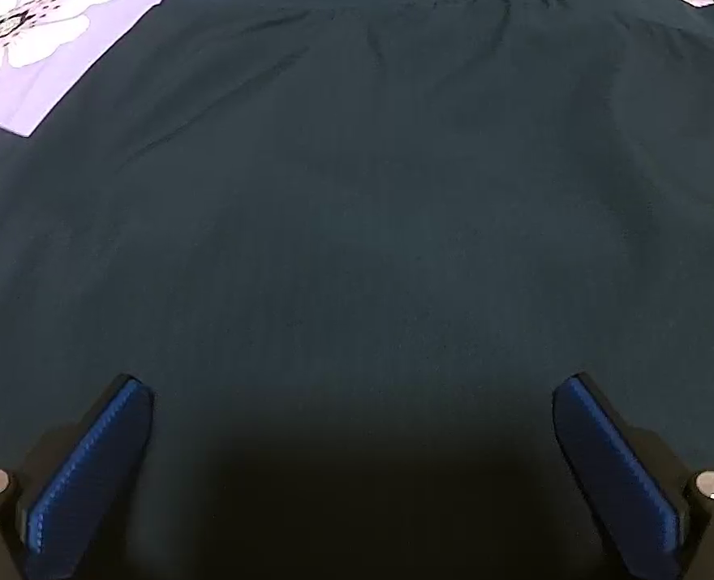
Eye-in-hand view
What is the direct line distance between the surface at 225,348 and the surface at 526,267?
A) 8.3 centimetres
B) 4.2 centimetres
A) 8.3 centimetres
Which of the surface at 526,267 and the surface at 467,117 is at the greater distance from the camera?
A) the surface at 467,117
B) the surface at 526,267
A) the surface at 467,117
How far is the surface at 356,222 from where the picture was taken?
A) 14.5 centimetres
B) 6.7 centimetres
C) 3.1 centimetres
A) 14.5 centimetres
Compute the depth of the surface at 255,288 in camera coordinates.
A) 2.2 centimetres
B) 7.1 centimetres
C) 3.9 centimetres
D) 12.9 centimetres
D) 12.9 centimetres
Estimate depth: the surface at 554,354.
A) 11.8 centimetres
B) 8.3 centimetres
A) 11.8 centimetres
Tell me how far it is between the surface at 686,317 and the surface at 356,222.
A) 4.9 centimetres
B) 10.2 centimetres
B) 10.2 centimetres
